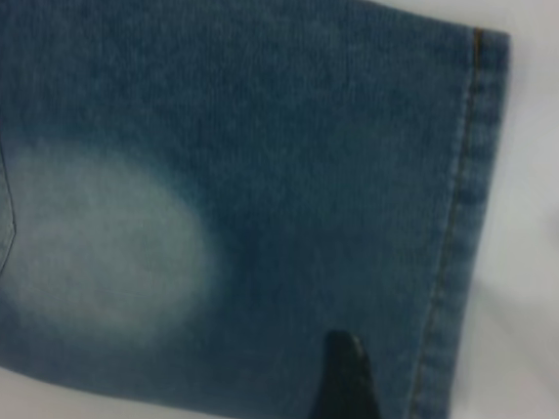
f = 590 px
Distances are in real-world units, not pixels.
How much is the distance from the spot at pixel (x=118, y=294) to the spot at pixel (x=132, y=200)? 5.2 cm
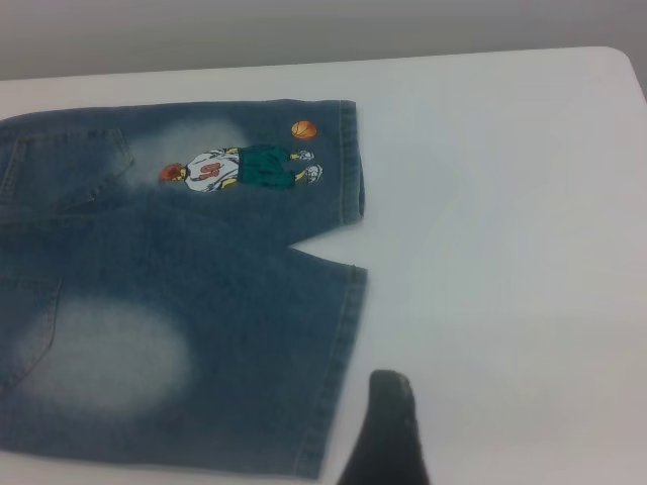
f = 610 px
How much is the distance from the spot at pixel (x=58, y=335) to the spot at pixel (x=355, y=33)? 52.2 cm
